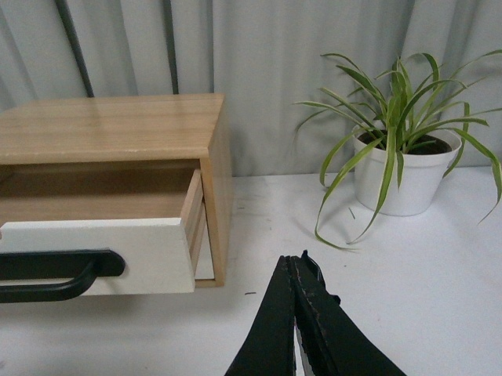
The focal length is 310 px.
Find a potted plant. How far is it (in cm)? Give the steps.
Location: (400, 136)
Endpoints: (398, 58), (402, 214)
Span in the image = sqrt((402 - 398)^2 + (214 - 58)^2) = 156 px
Actual span: about 29.5 cm
Depth = focal length * actual span / span in the image = 310 * 29.5 / 156 = 58.6 cm
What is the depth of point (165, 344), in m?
0.378
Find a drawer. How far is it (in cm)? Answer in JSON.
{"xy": [140, 211], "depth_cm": 38.0}
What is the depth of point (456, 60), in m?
0.588
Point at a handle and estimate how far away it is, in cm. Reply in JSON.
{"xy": [102, 262], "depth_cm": 25.4}
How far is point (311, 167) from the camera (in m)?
0.731
